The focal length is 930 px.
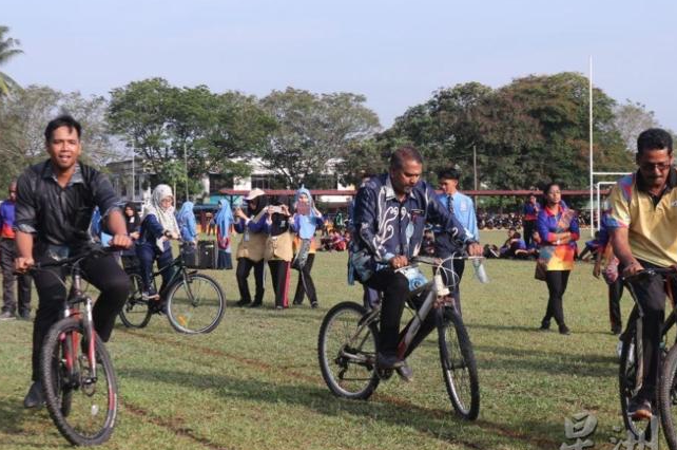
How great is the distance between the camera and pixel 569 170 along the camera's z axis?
6826 cm

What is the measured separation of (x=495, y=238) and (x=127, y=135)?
3967 centimetres

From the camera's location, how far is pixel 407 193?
22.3 ft

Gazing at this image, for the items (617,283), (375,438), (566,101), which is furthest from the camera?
(566,101)

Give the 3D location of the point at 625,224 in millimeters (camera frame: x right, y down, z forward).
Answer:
(1743, -3, 5627)

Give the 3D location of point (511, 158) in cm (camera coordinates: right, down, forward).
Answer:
(1257, -478, 6744)

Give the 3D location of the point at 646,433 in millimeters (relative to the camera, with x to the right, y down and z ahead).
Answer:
(1890, 1276, 5669)

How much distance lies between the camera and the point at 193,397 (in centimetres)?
719

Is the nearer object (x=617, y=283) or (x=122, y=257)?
(x=617, y=283)

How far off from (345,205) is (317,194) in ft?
6.89

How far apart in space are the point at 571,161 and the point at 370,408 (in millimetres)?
63736

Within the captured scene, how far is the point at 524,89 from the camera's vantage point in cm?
6803

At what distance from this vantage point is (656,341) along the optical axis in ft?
17.9

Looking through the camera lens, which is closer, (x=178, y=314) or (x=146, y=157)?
(x=178, y=314)

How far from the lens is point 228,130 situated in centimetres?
7563

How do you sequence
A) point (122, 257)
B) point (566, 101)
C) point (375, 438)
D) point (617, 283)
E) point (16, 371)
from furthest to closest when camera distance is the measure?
1. point (566, 101)
2. point (122, 257)
3. point (617, 283)
4. point (16, 371)
5. point (375, 438)

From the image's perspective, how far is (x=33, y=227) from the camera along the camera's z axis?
618cm

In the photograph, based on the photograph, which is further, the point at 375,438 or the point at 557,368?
the point at 557,368

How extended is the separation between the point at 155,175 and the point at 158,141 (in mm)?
2986

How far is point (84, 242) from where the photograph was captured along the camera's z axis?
20.8 ft

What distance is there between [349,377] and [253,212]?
7304mm

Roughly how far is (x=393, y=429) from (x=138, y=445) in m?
1.63

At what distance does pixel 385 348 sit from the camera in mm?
6774
